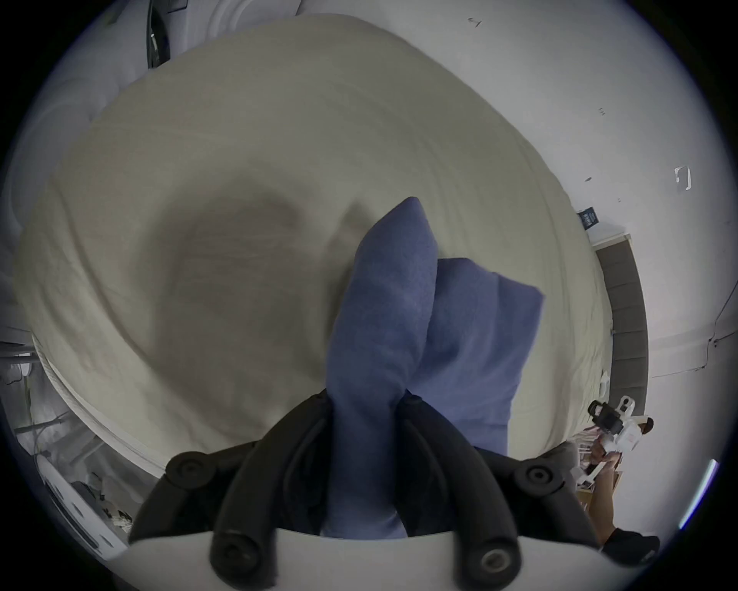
- pixel (442, 186) distance from viewpoint: 217 millimetres
- pixel (314, 307) range from camera: 135 millimetres
- camera proximity pixel (452, 141) vs pixel (215, 144): pixel (215, 144)
- closer: pixel (340, 251) or pixel (258, 259): pixel (258, 259)
- measured distance pixel (314, 307) to pixel (452, 141): 316 millimetres
- distance camera to pixel (550, 320): 284 millimetres
